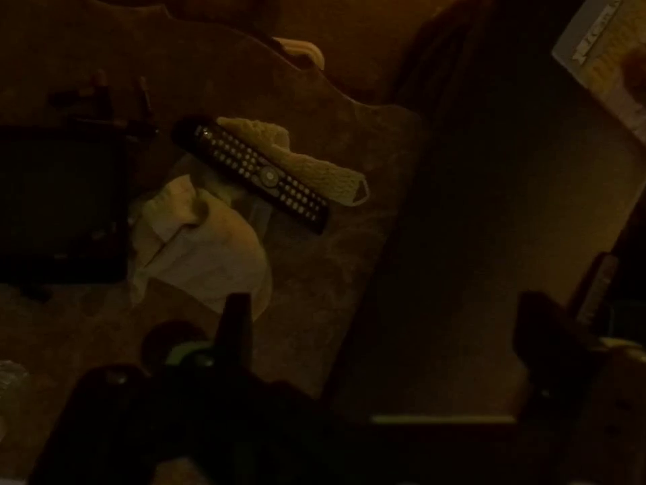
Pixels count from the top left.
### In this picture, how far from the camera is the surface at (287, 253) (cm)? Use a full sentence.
Measured from the camera, the surface at (287, 253) is 66.0 cm away.

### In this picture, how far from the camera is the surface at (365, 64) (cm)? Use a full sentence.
Measured from the camera, the surface at (365, 64) is 116.3 cm away.

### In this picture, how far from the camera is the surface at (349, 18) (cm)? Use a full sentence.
Measured from the camera, the surface at (349, 18) is 112.1 cm away.

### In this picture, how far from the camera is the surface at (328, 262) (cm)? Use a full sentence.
Measured from the camera, the surface at (328, 262) is 67.9 cm away.

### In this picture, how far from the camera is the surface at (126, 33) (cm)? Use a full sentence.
Measured from the camera, the surface at (126, 33) is 52.9 cm away.

